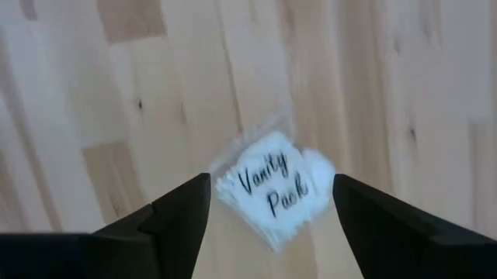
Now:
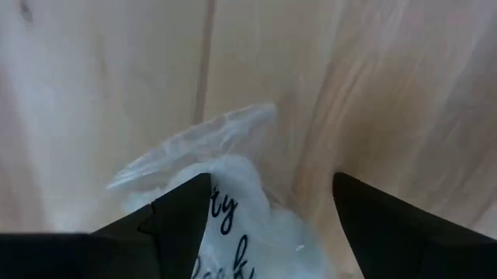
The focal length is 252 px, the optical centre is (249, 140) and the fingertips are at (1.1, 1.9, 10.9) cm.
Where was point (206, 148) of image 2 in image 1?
[252, 136]
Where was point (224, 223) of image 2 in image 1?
[283, 172]
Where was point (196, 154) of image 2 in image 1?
[248, 141]
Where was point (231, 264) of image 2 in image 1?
[295, 189]
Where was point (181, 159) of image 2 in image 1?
[240, 147]
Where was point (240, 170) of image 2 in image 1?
[276, 141]
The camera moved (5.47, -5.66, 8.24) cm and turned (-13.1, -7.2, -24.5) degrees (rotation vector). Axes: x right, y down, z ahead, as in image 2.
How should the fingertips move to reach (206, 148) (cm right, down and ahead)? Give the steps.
In image 1: (252, 136)
Lens distortion: small
With the camera's turn undone = (252, 136) rotated by (13.1, 7.2, 24.5) degrees = (298, 87)
Parallax in x = 298 − 206 = 92 px
Pixels from centre = 298 − 249 = 49 px
Depth = (focal length × move right − pixels from centre × move ahead) ÷ parallax = (252 × 5.47 − 49 × 8.24) ÷ 92 = (1378.44 − 403.76) ÷ 92 = 974.68 ÷ 92 = 10.6 cm
Right of the camera = (x − centre x) × depth ÷ focal length = (206 − 249) × 10.6 ÷ 252 = -1.8 cm
Down from the camera = (y − centre y) × depth ÷ focal length = (148 − 140) × 10.6 ÷ 252 = 0.3 cm
From the fingertips = (right, down, depth) − fingertips = (-1.8, 0.3, 10.6) − (1.1, 1.9, 10.9) = (-2.9, -1.6, -0.3) cm
Would closing now pinch that exact spot? maybe
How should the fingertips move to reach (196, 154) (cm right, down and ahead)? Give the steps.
In image 1: (248, 141)
Lens distortion: small
With the camera's turn undone = (248, 141) rotated by (13.1, 7.2, 24.5) degrees = (291, 90)
Parallax in x = 291 − 196 = 95 px
Pixels from centre = 291 − 249 = 42 px
Depth = (focal length × move right − pixels from centre × move ahead) ÷ parallax = (252 × 5.47 − 42 × 8.24) ÷ 95 = (1378.44 − 346.08) ÷ 95 = 1032.36 ÷ 95 = 10.9 cm
Right of the camera = (x − centre x) × depth ÷ focal length = (196 − 249) × 10.9 ÷ 252 = -2.3 cm
Down from the camera = (y − centre y) × depth ÷ focal length = (154 − 140) × 10.9 ÷ 252 = 0.6 cm
From the fingertips = (right, down, depth) − fingertips = (-2.3, 0.6, 10.9) − (1.1, 1.9, 10.9) = (-3.4, -1.3, 0.0) cm
Would closing now pinch that exact spot? maybe
